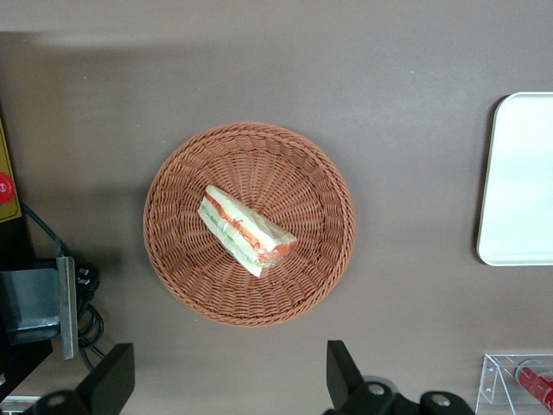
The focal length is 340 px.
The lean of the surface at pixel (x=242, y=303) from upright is 37°.
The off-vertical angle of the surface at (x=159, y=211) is 28°.
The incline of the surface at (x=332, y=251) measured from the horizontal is 60°.
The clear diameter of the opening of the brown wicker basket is 10.8 inches.
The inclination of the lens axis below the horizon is 79°.
